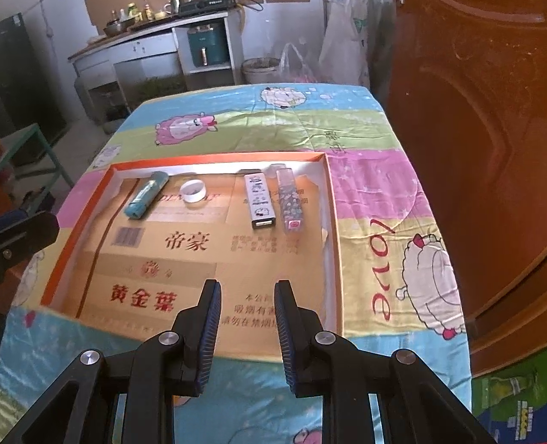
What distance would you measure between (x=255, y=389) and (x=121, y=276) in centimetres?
17.8

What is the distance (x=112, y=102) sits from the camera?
1.610m

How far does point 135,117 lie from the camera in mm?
501

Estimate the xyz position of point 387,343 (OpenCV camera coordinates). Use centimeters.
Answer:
(10.0, 10.4, 19.6)

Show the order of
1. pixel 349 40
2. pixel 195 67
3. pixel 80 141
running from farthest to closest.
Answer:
pixel 80 141, pixel 195 67, pixel 349 40

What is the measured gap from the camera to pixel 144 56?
1296mm

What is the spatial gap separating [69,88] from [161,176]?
2.688m

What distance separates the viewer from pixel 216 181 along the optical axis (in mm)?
328

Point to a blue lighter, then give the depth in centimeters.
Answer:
(147, 195), 30.3 centimeters

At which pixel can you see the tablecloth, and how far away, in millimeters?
(374, 191), 308 millimeters

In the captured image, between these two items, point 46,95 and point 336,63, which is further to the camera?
point 46,95

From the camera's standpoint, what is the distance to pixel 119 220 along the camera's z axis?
28.7 centimetres

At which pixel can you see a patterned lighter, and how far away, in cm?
(289, 200), 27.3 cm

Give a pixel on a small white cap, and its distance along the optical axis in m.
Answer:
(193, 190), 0.320 m

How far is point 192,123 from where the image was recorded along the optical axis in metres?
0.443

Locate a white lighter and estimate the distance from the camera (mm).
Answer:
[260, 201], 284 mm

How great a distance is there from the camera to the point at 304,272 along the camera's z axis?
0.795 feet

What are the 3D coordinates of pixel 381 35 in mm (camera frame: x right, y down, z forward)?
(633, -1033, 1119)

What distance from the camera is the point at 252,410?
16.8 cm

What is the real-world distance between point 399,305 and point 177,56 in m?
1.939

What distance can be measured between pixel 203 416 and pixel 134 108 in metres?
2.012

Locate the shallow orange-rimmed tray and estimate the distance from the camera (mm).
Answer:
(330, 226), 254 mm
